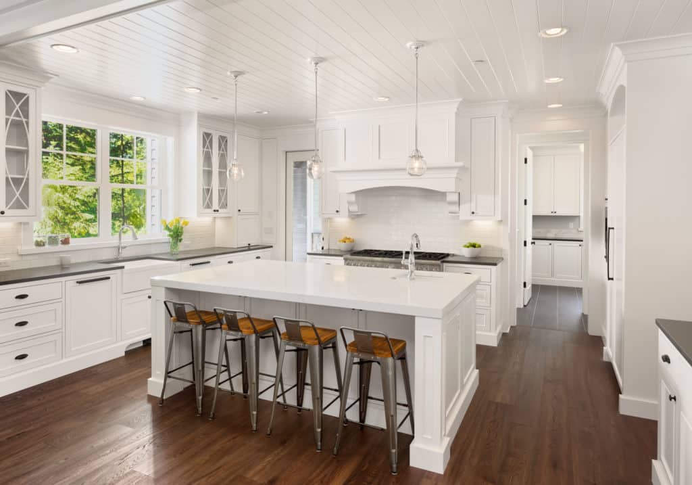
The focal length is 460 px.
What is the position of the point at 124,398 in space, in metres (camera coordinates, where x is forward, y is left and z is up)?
(3.64, 1.77, -1.25)

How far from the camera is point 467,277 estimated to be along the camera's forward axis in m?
3.69

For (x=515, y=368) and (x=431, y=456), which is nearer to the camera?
(x=431, y=456)

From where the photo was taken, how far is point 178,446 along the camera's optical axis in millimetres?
2912

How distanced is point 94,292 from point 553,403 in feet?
13.8

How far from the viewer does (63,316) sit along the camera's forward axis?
4.12 meters

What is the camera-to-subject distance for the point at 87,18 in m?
2.81

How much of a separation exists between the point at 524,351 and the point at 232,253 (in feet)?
12.6

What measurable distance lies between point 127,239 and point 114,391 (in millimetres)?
2271

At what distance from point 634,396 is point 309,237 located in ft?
15.5

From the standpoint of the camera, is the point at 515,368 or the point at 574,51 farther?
the point at 515,368

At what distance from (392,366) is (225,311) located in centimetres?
125

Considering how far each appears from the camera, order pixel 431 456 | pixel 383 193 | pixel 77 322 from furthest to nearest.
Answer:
pixel 383 193
pixel 77 322
pixel 431 456

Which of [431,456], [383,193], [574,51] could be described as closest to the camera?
[431,456]

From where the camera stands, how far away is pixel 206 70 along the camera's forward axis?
4.10 meters

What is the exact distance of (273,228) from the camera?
280 inches

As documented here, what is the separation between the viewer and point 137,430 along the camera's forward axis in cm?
312

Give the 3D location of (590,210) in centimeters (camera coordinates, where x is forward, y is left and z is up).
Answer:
(557, -298, 39)

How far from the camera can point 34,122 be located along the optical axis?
13.8 feet

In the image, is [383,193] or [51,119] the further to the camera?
[383,193]

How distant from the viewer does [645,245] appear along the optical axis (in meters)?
3.33

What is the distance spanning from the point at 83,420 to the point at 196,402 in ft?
2.55

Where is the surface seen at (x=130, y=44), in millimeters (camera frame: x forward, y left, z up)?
(3457, 1635, 1494)
